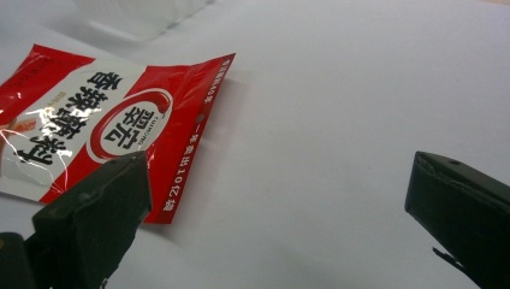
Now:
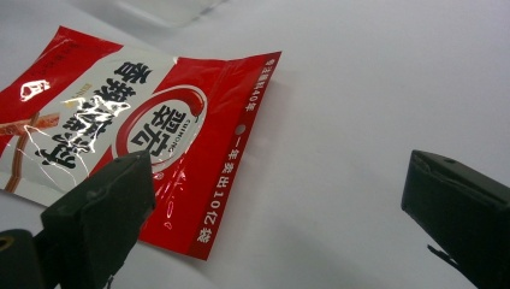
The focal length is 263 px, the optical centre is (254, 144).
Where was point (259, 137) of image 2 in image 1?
[219, 127]
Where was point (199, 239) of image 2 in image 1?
[164, 208]
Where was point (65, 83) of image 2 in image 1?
[41, 92]
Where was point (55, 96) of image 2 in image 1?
[32, 104]
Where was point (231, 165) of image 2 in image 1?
[191, 147]
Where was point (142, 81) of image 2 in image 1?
[113, 87]
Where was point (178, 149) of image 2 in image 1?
[147, 141]
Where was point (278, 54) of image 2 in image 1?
[232, 56]
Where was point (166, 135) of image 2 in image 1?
[136, 131]
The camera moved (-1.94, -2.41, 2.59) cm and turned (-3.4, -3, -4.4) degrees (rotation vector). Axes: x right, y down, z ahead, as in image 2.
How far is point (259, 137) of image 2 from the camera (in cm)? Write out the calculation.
Same point in image 1: (219, 127)
Lens distortion: small
Without the rotation = (219, 127) rotated by (3.4, 3, 4.4) degrees = (235, 109)
Parallax in y = 109 - 137 = -28 px
Pixels from centre = 109 - 144 = -35 px
Depth = (focal length * move down - pixels from centre * move ahead) / parallax = (263 * (-2.41) - (-35) * 2.59) / (-28) = (-633.83 - (-90.65)) / (-28) = -543.18 / (-28) = 19.4 cm
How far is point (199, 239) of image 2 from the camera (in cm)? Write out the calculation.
Same point in image 1: (164, 208)
Lens distortion: small
Without the rotation = (164, 208) rotated by (3.4, 3, 4.4) degrees = (176, 184)
Parallax in y = 184 - 239 = -55 px
Pixels from centre = 184 - 144 = 40 px
Depth = (focal length * move down - pixels from centre * move ahead) / parallax = (263 * (-2.41) - 40 * 2.59) / (-55) = (-633.83 - 103.6) / (-55) = -737.43 / (-55) = 13.4 cm
